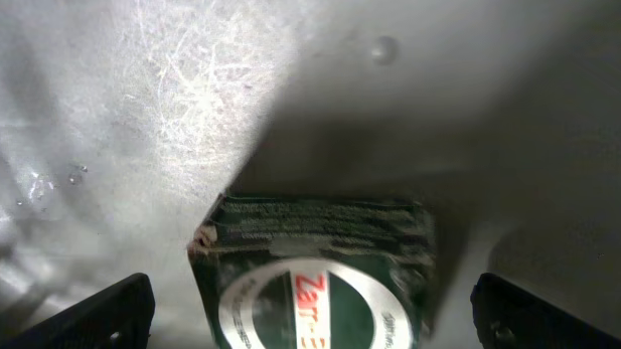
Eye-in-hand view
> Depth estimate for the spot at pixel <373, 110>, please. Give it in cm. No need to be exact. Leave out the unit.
8
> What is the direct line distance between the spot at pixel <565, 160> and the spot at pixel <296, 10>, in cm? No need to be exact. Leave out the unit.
8
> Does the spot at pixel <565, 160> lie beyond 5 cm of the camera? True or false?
True
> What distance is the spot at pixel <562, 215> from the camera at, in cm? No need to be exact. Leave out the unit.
9
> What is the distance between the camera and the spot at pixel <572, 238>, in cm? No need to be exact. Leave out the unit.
9
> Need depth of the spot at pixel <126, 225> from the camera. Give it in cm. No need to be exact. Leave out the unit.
12
